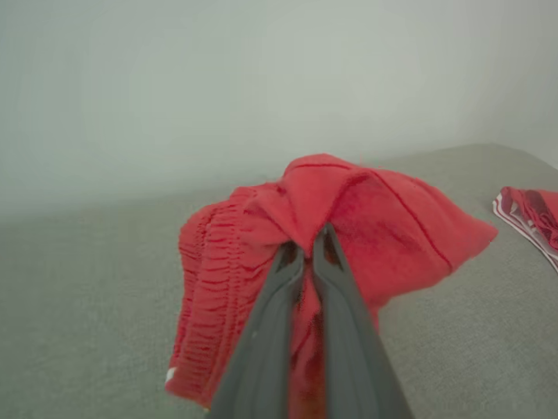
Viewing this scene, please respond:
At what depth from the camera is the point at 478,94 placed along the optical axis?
0.586m

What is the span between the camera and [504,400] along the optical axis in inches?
7.22

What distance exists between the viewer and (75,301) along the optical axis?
248 mm

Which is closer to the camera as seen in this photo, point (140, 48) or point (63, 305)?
point (63, 305)

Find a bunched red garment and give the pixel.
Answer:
(338, 220)

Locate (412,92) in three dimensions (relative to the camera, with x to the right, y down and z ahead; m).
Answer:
(0.266, -0.233, 0.538)

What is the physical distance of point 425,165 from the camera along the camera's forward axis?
430 millimetres

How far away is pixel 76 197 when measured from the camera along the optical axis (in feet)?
1.576

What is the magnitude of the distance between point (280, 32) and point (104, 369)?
0.450 meters

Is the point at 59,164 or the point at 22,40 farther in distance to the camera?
the point at 59,164

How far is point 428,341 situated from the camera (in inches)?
8.44

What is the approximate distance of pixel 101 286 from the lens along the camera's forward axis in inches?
10.20

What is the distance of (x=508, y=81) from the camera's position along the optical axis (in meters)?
0.585

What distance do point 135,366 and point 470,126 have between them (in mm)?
784

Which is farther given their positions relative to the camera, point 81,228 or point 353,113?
point 353,113

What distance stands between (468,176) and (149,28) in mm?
491

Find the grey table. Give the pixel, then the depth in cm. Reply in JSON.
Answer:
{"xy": [48, 290], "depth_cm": 25.7}

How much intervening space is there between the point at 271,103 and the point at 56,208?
1.290ft

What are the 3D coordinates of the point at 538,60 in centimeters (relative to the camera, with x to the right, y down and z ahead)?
(59.0, -34.2, 57.2)
